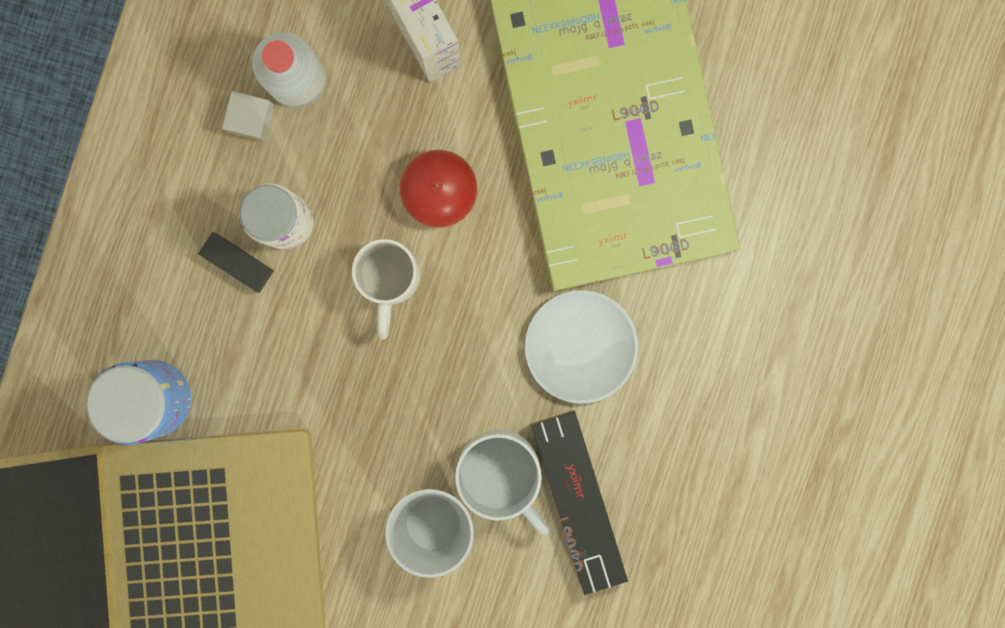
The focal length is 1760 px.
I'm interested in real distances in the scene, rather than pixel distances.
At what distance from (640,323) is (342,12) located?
45.7 cm

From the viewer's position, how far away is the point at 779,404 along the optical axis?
6.124ft

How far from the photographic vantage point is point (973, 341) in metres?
1.867

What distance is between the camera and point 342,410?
1867 mm

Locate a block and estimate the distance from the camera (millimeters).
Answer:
[235, 262], 1842 millimeters

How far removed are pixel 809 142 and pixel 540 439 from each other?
42.6 centimetres

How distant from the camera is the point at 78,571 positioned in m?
1.809

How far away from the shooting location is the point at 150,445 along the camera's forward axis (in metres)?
1.855

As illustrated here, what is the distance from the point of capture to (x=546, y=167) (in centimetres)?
181.1

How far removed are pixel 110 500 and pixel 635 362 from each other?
572 millimetres

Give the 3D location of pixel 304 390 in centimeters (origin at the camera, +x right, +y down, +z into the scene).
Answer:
(-21.0, 8.1, 186.7)

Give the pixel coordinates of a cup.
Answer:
(429,533)

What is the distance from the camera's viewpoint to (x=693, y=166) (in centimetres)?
181.1

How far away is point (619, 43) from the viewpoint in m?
1.812

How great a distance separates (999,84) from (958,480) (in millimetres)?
423

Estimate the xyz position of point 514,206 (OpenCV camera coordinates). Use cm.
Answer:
(1.3, -11.5, 186.8)
